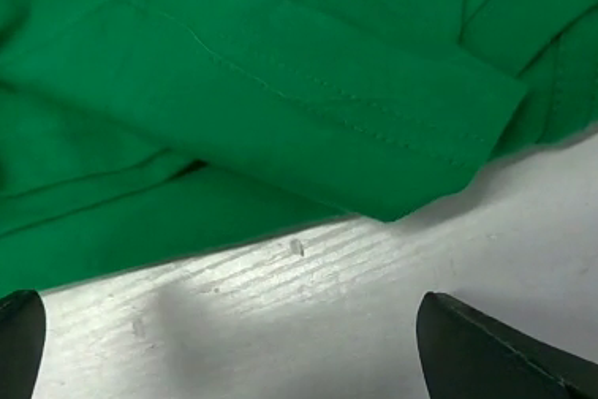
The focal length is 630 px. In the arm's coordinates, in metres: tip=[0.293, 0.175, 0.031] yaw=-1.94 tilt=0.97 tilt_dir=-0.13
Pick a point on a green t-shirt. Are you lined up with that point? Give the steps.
Green t-shirt: pixel (29, 64)
Spot straight below the gripper: (252, 292)
Gap right in the image ≈ -0.063 m
Gap up in the image ≈ 0.066 m
Image right, in the arm's axes = (cos(yaw), sin(yaw)) = (cos(-1.94), sin(-1.94)) = (-0.361, -0.933)
Image up, in the arm's axes = (-sin(yaw), cos(yaw)) = (0.933, -0.361)
Move = gap right × image right + gap up × image up = -0.063 × (-0.361, -0.933) + 0.066 × (0.933, -0.361) = (0.084, 0.035) m
New position = tip + move = (0.293, 0.175) + (0.084, 0.035) = (0.377, 0.210) m
Length of the move = √(0.084² + 0.035²) = 0.091 m
Lined up (within 0.02 m)? 0.091 ≥ 0.02, so no
